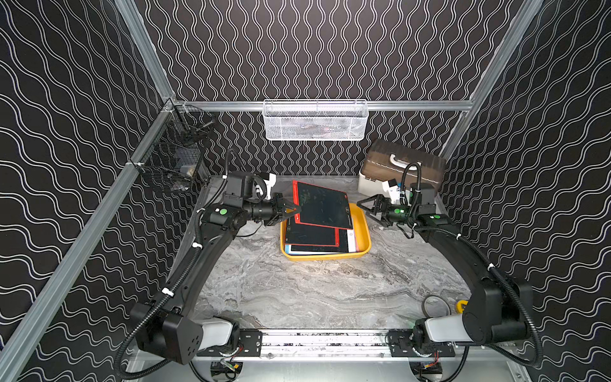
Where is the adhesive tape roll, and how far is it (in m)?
(433, 305), 0.834 m
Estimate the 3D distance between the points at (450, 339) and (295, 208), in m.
0.509
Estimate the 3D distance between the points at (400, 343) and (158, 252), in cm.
89.0
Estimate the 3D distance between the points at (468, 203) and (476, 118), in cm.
34.3
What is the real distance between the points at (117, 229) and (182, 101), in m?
0.544
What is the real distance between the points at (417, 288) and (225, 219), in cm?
73.8
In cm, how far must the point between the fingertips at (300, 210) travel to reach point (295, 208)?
1.6
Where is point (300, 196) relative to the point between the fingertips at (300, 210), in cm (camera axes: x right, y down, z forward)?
-0.1, -4.0, 2.7
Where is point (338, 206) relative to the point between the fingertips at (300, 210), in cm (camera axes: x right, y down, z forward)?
12.7, -1.1, 10.1
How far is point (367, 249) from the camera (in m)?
0.894
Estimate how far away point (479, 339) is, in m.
0.450
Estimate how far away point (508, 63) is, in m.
0.801
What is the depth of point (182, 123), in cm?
99.6
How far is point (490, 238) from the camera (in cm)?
86.5
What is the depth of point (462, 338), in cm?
52.7
